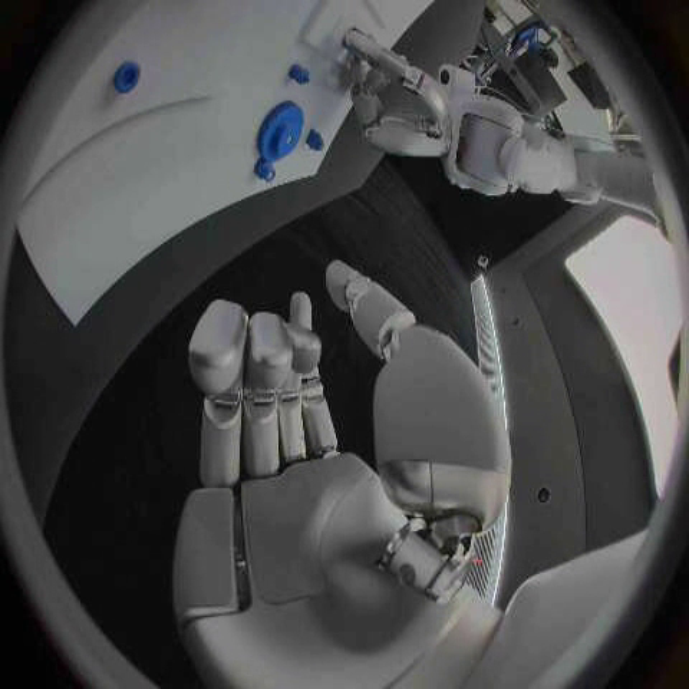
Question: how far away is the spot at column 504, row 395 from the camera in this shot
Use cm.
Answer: Approximately 135.2 cm.

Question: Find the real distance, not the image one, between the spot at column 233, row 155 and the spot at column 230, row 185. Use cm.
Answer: I get 3.5 cm.

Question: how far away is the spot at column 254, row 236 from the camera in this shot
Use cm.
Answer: Roughly 33.1 cm from the viewpoint.

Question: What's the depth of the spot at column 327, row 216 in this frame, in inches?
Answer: Close to 35.9 in.

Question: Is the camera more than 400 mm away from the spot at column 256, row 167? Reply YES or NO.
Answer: NO

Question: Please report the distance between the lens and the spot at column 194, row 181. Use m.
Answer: Estimated at 0.127 m.

